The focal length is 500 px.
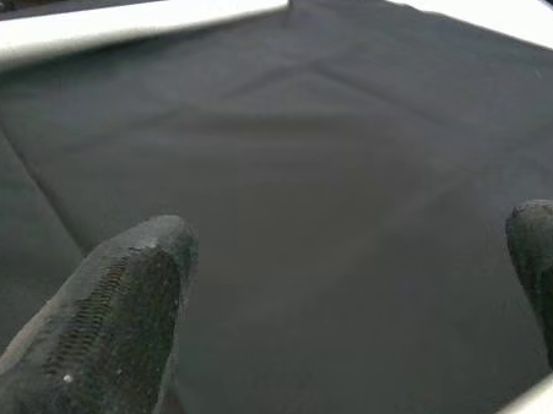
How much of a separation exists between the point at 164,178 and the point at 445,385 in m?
0.224

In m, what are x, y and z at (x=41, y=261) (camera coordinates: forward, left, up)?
(0.286, 0.128, -0.030)

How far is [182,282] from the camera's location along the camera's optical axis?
90mm

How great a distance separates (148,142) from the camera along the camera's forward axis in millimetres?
389

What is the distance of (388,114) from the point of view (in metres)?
0.410

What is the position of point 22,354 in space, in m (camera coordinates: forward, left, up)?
(0.064, 0.031, -0.018)

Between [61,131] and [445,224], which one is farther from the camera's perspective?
[61,131]

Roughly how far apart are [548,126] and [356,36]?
0.887 feet

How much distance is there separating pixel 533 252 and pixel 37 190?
32.9 cm

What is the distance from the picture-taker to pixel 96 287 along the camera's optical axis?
72mm

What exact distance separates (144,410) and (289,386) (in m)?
0.150

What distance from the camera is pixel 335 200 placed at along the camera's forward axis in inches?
12.53

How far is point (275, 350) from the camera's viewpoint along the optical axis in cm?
22.9

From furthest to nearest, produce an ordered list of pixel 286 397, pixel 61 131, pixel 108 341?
1. pixel 61 131
2. pixel 286 397
3. pixel 108 341

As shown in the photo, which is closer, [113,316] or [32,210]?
[113,316]

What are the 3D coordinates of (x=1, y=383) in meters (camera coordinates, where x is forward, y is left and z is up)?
(0.062, 0.032, -0.020)

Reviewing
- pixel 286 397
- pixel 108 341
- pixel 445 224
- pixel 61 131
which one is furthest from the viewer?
pixel 61 131

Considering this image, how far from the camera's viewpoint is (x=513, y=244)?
0.094 metres

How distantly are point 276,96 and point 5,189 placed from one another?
0.225 m

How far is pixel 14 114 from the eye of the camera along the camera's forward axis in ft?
1.455

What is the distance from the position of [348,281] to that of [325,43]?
1.219ft

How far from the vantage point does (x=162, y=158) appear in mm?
370

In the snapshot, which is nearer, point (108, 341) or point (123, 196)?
point (108, 341)
